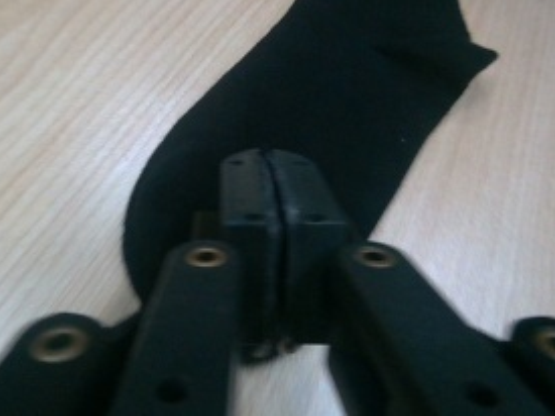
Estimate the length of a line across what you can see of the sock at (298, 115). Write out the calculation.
Actual size ~ 8.1 cm
Opposite edges: (234, 66), (396, 190)
Size in the image = sqrt((396 - 234)**2 + (190 - 66)**2) = 204 px
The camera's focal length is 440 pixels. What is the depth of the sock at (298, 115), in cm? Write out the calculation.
Depth = focal length * actual size / size in the image = 440 * 8.1 / 204 = 17.5 cm
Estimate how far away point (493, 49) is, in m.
0.203
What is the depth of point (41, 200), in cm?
14.4
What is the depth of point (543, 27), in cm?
21.7
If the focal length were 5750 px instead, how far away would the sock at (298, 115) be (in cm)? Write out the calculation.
Depth = focal length * actual size / size in the image = 5750 * 8.1 / 204 = 228.3 cm
